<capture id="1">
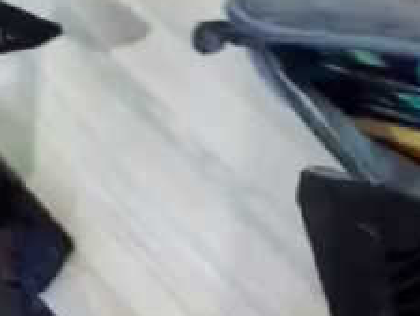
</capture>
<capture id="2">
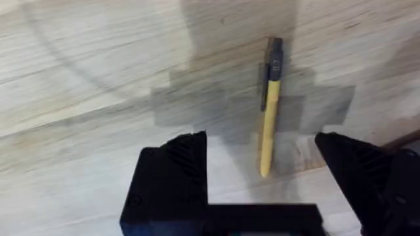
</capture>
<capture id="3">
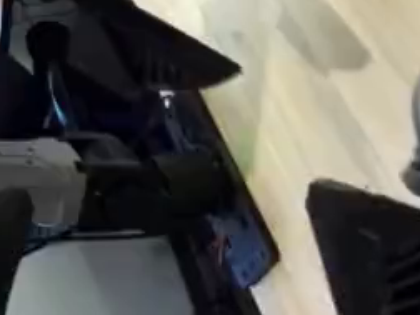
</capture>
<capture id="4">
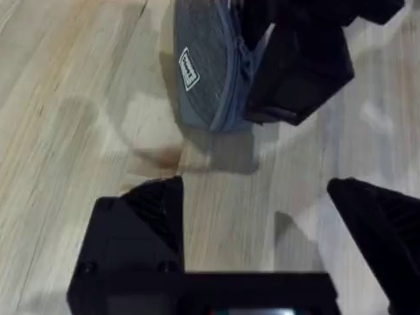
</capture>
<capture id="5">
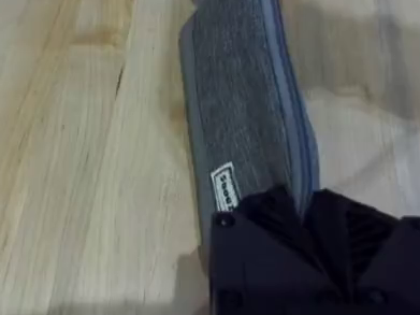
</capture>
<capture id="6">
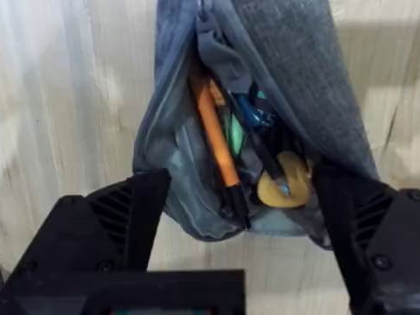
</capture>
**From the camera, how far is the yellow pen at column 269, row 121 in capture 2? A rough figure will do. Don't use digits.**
twenty-two centimetres

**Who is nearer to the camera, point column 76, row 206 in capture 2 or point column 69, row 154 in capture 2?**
point column 69, row 154 in capture 2

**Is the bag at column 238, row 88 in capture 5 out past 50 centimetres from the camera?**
no

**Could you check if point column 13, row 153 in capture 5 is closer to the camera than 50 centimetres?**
yes

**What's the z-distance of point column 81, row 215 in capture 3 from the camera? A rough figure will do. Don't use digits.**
forty-eight centimetres

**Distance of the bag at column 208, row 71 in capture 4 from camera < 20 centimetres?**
no

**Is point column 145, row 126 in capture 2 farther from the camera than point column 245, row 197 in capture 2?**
no

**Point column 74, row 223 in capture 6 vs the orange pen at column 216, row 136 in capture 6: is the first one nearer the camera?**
yes

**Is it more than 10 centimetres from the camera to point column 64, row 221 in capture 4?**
yes

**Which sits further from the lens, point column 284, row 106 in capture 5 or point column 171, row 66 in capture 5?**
point column 171, row 66 in capture 5

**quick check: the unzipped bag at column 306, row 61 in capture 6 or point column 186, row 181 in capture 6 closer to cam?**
the unzipped bag at column 306, row 61 in capture 6

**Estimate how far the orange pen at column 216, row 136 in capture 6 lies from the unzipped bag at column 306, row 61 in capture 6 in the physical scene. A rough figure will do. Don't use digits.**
nine centimetres

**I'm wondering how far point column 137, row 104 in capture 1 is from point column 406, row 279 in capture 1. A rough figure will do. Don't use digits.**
forty centimetres

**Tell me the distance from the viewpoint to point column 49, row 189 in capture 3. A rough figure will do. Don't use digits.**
forty-six centimetres

